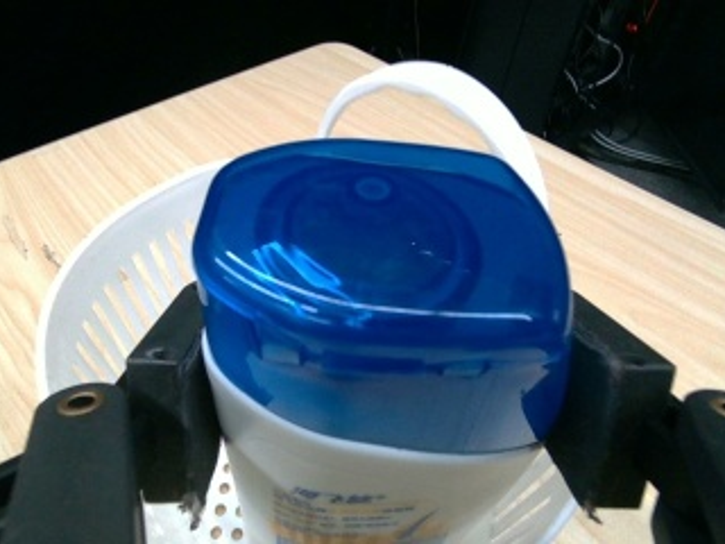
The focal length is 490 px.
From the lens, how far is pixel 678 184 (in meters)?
1.49

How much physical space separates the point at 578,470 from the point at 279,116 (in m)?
0.37

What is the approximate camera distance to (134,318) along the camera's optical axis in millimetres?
178

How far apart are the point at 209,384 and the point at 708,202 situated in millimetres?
1716

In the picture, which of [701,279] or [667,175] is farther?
[667,175]

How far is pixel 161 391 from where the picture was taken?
6.8 cm

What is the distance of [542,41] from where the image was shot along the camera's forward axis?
1147 millimetres

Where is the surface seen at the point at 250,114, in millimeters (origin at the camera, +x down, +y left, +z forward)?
(-129, 92, 396)

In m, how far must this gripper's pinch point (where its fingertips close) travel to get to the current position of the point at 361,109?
0.33

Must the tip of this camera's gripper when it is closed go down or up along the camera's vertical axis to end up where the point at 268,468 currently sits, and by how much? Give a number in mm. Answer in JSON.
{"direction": "down", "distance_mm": 24}

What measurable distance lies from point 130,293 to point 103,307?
0.048ft

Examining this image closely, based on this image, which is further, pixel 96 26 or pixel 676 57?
pixel 676 57

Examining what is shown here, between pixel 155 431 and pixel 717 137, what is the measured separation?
5.050 feet

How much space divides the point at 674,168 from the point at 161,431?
5.767 feet

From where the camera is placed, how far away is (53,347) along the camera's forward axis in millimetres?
129

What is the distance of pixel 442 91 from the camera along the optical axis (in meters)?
0.13

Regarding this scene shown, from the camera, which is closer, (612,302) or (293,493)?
(293,493)

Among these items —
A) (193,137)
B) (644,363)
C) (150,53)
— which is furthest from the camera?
(150,53)

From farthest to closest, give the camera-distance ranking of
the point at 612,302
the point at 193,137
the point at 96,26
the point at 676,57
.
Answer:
the point at 676,57 > the point at 96,26 > the point at 193,137 > the point at 612,302

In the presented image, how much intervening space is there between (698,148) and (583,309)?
5.028 feet

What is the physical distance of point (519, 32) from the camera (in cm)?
116.9

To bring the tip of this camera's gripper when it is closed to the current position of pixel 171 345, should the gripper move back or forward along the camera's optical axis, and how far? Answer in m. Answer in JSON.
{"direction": "back", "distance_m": 0.041}

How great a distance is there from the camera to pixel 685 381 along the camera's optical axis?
10.12 inches

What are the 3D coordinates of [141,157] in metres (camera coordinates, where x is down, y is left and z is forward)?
(-0.084, 0.163, 0.350)

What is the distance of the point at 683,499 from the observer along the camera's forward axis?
6.6 centimetres

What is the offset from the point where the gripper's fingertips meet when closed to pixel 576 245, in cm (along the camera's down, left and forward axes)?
(-2.3, -13.3, 20.5)

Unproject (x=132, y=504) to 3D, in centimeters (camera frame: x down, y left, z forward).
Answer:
(2.4, 2.4, 4.9)
